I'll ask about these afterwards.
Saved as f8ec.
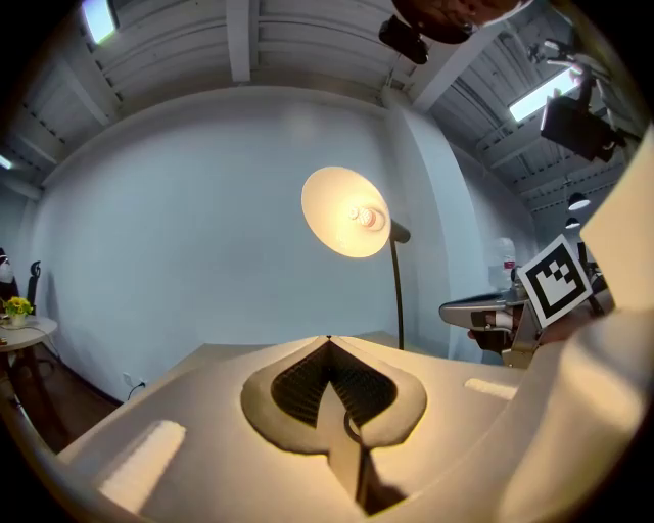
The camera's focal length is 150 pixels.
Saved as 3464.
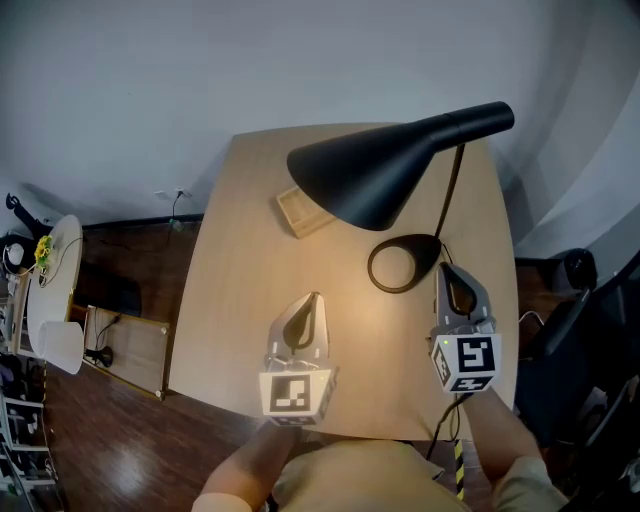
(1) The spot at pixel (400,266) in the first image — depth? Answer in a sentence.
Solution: Seen from the camera, the spot at pixel (400,266) in the first image lies at a depth of 937 millimeters.
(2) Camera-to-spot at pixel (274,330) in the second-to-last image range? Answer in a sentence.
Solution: From where the picture was taken, the spot at pixel (274,330) in the second-to-last image is about 727 millimeters away.
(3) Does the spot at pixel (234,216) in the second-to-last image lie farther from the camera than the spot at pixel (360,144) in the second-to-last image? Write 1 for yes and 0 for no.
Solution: 0
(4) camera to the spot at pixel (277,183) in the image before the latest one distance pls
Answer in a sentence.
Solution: The camera's distance to the spot at pixel (277,183) in the image before the latest one comes out to 844 millimeters.
